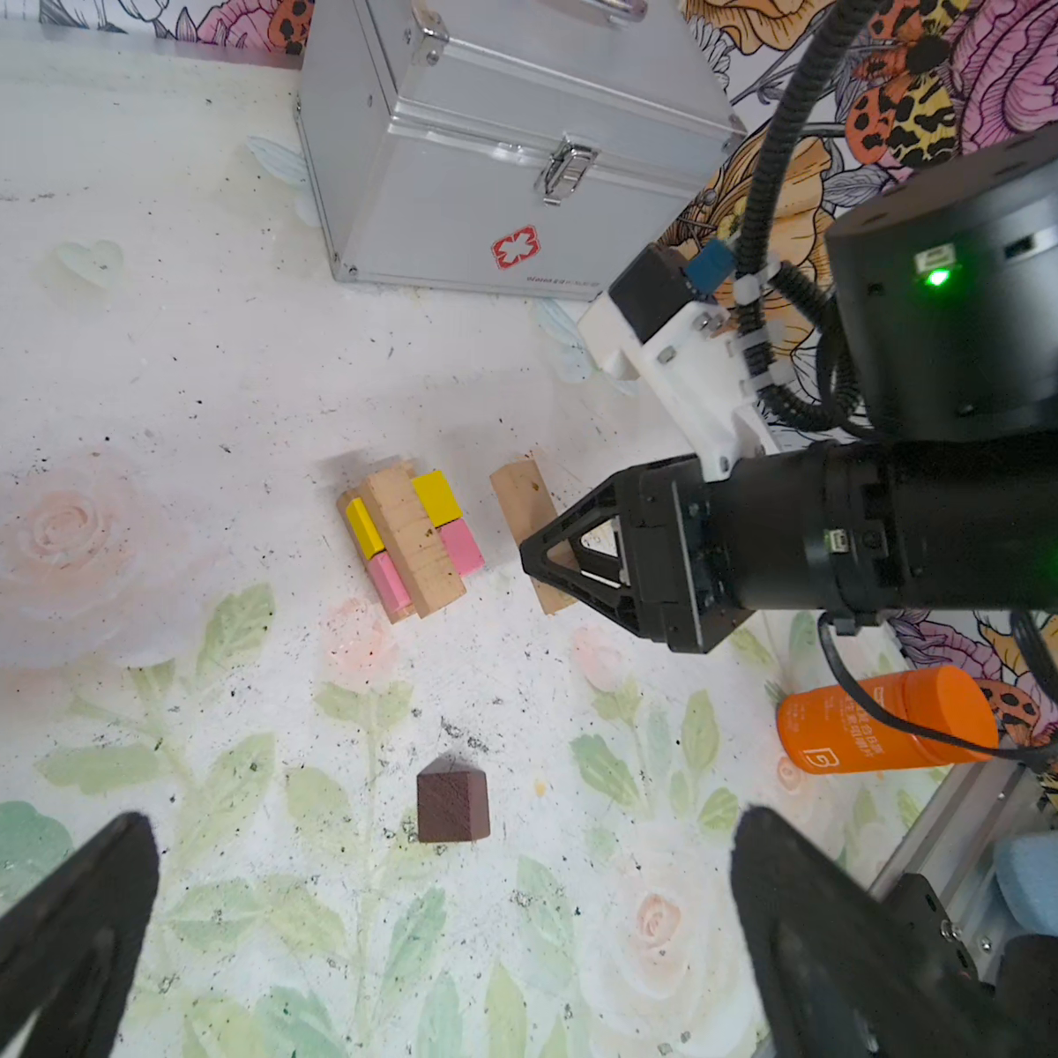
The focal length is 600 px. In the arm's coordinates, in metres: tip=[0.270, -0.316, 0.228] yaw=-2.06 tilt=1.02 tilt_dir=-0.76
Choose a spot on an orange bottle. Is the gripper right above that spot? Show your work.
Orange bottle: pixel (841, 733)
Where the gripper would land: (250, 855)
Gap right in the image ≈ 0.354 m
Gap up in the image ≈ 0.061 m
Image right, in the arm's axes = (cos(yaw), sin(yaw)) = (cos(-2.06), sin(-2.06)) = (-0.470, -0.883)
Image up, in the arm's axes = (-sin(yaw), cos(yaw)) = (0.883, -0.470)
Move = gap right × image right + gap up × image up = 0.354 × (-0.470, -0.883) + 0.061 × (0.883, -0.470) = (-0.113, -0.341) m
New position = tip + move = (0.270, -0.316) + (-0.113, -0.341) = (0.157, -0.657) m
Length of the move = √((-0.113)² + (-0.341)²) = 0.359 m
Lined up (within 0.02 m)? 0.359 ≥ 0.02, so no
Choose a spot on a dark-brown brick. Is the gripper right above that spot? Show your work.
Dark-brown brick: pixel (453, 805)
Where the gripper would land: (250, 855)
Gap right in the image ≈ 0.093 m
Gap up in the image ≈ 0.020 m
Image right, in the arm's axes = (cos(yaw), sin(yaw)) = (cos(-2.06), sin(-2.06)) = (-0.470, -0.883)
Image up, in the arm's axes = (-sin(yaw), cos(yaw)) = (0.883, -0.470)
Move = gap right × image right + gap up × image up = 0.093 × (-0.470, -0.883) + 0.020 × (0.883, -0.470) = (-0.026, -0.092) m
New position = tip + move = (0.270, -0.316) + (-0.026, -0.092) = (0.244, -0.408) m
Length of the move = √((-0.026)² + (-0.092)²) = 0.096 m
Lined up (within 0.02 m)? 0.096 ≥ 0.02, so no
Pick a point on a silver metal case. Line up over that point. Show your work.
Silver metal case: pixel (503, 155)
Where the gripper would land: (250, 855)
Gap right in the image ≈ 0.080 m
Gap up in the image ≈ 0.345 m
Image right, in the arm's axes = (cos(yaw), sin(yaw)) = (cos(-2.06), sin(-2.06)) = (-0.470, -0.883)
Image up, in the arm's axes = (-sin(yaw), cos(yaw)) = (0.883, -0.470)
Move = gap right × image right + gap up × image up = 0.080 × (-0.470, -0.883) + 0.345 × (0.883, -0.470) = (0.267, -0.233) m
New position = tip + move = (0.270, -0.316) + (0.267, -0.233) = (0.537, -0.549) m
Length of the move = √(0.267² + (-0.233)²) = 0.354 m
Lined up to begin with (within 0.02 m)? 0.354 ≥ 0.02, so no
